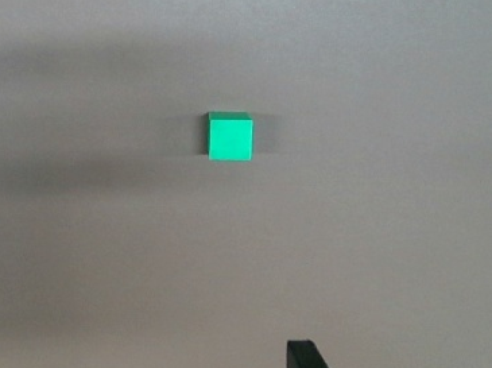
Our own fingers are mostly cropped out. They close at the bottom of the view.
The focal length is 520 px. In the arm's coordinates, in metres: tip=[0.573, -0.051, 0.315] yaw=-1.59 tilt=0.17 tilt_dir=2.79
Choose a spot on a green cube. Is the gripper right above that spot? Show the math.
Green cube: pixel (229, 128)
Spot straight below the gripper: (173, 129)
Error right in the picture ~ 0.048 m
Error up in the picture ~ 0.008 m
Picture right, in the arm's axes = (cos(yaw), sin(yaw)) = (cos(-1.59), sin(-1.59)) = (-0.019, -1.000)
Picture up, in the arm's axes = (-sin(yaw), cos(yaw)) = (1.000, -0.019)
Move = error right * picture right + error up * picture up = 0.048 * (-0.019, -1.000) + 0.008 * (1.000, -0.019) = (0.007, -0.048) m
Goal = tip + move = (0.573, -0.051) + (0.007, -0.048) = (0.580, -0.099) m
Distance to move = sqrt(0.007**2 + (-0.048)**2) = 0.049 m
Lined up (within 0.02 m)? 0.049 >= 0.02, so no
